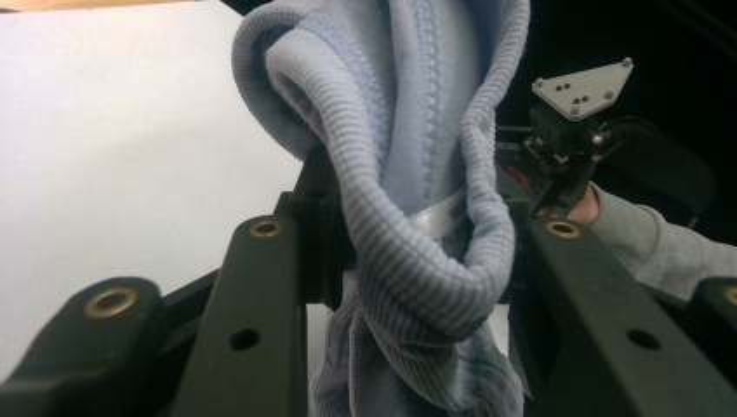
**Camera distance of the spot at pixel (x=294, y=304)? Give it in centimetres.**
Around 6.1 centimetres

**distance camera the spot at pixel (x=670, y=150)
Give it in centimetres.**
Around 101.6 centimetres

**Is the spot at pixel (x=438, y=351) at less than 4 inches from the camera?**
Yep

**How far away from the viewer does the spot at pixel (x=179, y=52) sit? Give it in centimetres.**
Around 38.7 centimetres

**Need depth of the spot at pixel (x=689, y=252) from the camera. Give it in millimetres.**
Around 341 millimetres

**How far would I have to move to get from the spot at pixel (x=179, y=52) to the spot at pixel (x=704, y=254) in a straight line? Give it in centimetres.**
Around 54.6 centimetres

